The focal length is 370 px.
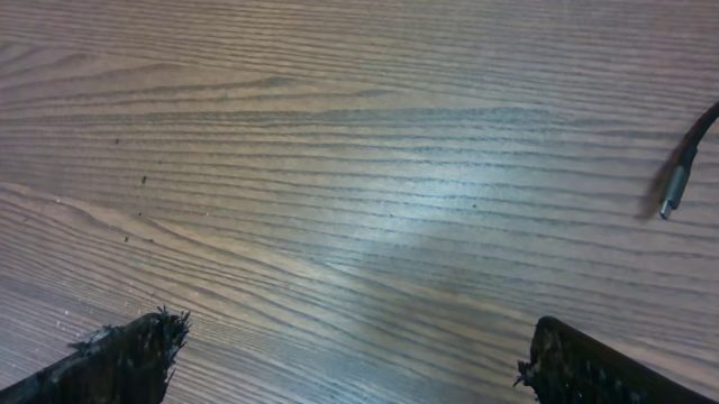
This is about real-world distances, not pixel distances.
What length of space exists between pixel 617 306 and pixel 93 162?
37.4 centimetres

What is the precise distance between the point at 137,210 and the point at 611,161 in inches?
12.58

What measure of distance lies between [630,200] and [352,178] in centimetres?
16.2

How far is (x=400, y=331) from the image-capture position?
0.732ft

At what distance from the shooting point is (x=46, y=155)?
29.7 cm

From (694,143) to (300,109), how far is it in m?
0.232

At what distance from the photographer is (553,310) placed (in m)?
0.207

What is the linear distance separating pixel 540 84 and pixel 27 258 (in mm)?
400

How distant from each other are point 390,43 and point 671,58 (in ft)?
0.538

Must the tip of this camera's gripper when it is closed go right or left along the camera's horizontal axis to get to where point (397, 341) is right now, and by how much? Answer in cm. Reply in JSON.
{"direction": "right", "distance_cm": 2.5}

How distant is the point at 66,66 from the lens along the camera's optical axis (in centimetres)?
30.3

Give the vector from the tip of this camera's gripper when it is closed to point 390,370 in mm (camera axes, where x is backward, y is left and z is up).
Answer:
(-127, -21, -70)

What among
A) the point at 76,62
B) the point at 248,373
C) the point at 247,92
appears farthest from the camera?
the point at 76,62

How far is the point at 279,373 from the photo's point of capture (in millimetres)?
236

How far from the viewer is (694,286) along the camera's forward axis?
0.193 metres

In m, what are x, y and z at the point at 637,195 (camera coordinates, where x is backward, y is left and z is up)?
(-0.204, -0.158, 0.002)

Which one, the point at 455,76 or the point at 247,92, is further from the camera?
the point at 247,92

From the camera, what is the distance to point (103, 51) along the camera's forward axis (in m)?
0.296

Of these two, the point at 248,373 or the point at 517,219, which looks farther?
the point at 248,373

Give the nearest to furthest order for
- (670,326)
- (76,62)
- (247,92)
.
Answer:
(670,326) < (247,92) < (76,62)

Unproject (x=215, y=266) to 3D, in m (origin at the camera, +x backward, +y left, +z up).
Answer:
(-0.254, 0.099, -0.047)

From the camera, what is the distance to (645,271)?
0.653 feet

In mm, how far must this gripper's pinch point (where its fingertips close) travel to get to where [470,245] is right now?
143

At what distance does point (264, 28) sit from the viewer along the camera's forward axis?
26.6 cm

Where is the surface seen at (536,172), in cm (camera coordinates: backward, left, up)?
(-21.6, -10.7, 1.6)

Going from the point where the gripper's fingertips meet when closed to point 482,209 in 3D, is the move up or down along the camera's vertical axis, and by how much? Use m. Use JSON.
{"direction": "up", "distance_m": 0.029}

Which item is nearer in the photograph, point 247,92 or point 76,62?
point 247,92
